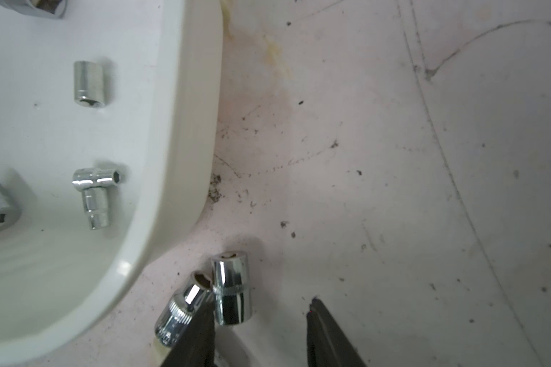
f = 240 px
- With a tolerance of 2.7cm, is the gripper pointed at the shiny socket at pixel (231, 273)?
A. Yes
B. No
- A.
